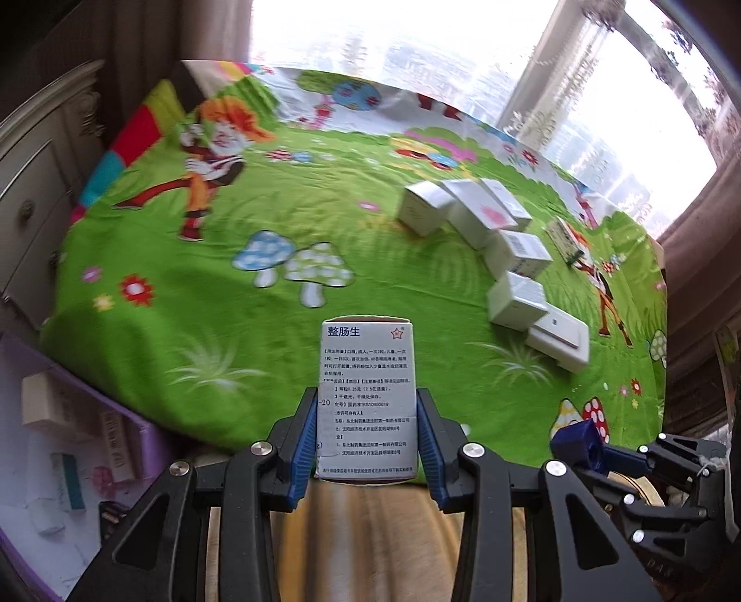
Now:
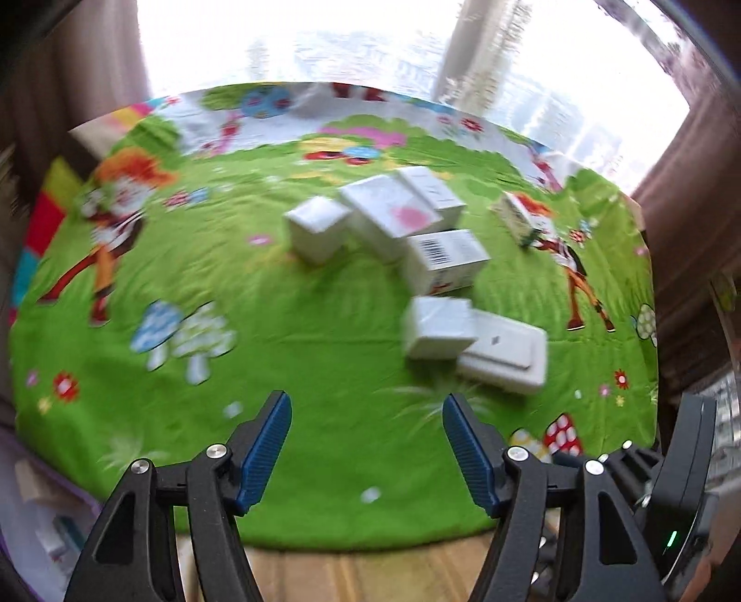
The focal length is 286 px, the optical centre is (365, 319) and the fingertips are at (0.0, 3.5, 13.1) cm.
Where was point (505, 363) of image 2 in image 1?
[561, 340]
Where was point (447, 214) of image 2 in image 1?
[519, 222]
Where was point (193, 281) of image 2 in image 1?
[305, 222]
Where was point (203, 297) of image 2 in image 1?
[317, 237]
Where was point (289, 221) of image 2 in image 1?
[400, 195]
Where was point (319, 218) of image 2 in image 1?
[433, 198]
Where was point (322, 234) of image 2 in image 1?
[436, 210]
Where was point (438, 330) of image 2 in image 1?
[524, 298]
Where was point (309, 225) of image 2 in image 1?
[426, 200]
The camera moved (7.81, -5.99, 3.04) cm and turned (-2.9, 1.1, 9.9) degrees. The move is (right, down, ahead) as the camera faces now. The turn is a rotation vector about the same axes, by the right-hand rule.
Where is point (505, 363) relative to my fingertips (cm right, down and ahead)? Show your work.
In image 1: (561, 340)
Lens distortion: too large to triangulate
Estimated depth ~ 20.9 cm
Right of the camera ~ 11.3 cm
Down from the camera ~ 3.5 cm
Offset = (right, down, depth) - fingertips = (11.3, 3.5, 20.9) - (0.0, 3.5, 13.1) = (11.3, 0.0, 7.8) cm
Between the fingers? no
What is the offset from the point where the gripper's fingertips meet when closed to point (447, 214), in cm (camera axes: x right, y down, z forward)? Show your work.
In image 1: (519, 222)
Lens distortion: too large to triangulate
Estimated depth ~ 28.0 cm
Right of the camera ~ 8.6 cm
Down from the camera ~ -11.2 cm
Offset = (right, down, depth) - fingertips = (8.6, -11.2, 28.0) - (0.0, 3.5, 13.1) = (8.6, -14.7, 14.9) cm
Between the fingers? no
